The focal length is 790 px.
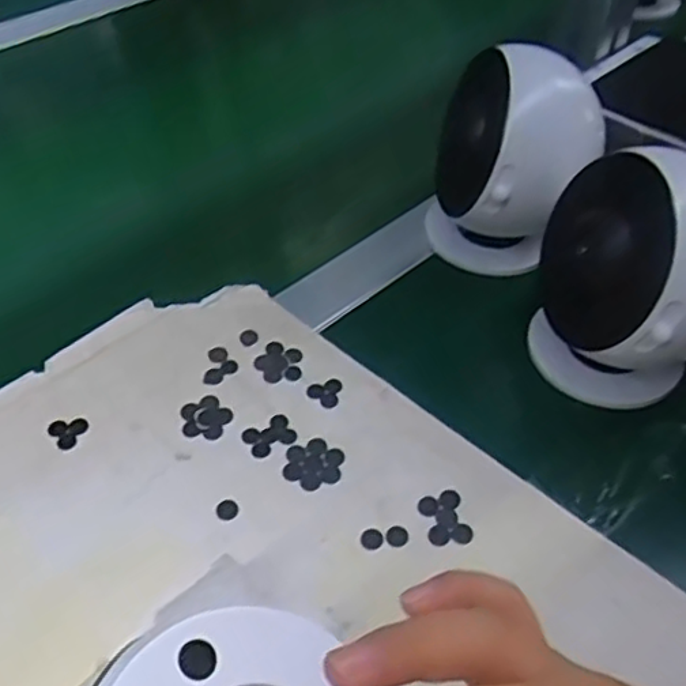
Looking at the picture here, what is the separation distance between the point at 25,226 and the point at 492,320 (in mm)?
929

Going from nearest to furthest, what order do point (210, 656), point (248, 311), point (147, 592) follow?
point (210, 656) < point (147, 592) < point (248, 311)

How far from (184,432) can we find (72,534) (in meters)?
0.07

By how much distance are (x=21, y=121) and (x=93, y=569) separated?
38.47 inches

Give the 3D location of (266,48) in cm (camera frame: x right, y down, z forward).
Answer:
(-9.3, -35.8, 96.1)

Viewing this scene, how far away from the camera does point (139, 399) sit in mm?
417

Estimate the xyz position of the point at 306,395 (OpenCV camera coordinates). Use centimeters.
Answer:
(-1.9, 2.8, 42.2)

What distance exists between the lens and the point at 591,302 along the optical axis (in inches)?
15.41

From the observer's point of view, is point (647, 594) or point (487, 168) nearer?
point (647, 594)

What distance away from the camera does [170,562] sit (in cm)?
35.1

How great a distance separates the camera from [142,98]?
108.6 centimetres

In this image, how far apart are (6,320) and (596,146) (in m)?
1.03

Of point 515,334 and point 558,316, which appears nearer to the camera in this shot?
point 558,316

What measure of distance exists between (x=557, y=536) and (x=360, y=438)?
0.11 m

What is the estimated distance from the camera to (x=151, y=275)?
3.812 ft

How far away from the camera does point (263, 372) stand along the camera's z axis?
1.415ft

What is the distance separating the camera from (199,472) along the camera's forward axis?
15.25 inches

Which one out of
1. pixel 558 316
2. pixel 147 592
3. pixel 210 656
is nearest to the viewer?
pixel 210 656

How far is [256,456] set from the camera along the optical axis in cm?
39.5

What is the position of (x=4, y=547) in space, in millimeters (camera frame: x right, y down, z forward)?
(-153, 93, 361)

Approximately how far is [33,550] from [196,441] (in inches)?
3.52

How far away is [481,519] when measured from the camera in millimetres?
371

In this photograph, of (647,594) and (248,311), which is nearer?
(647,594)
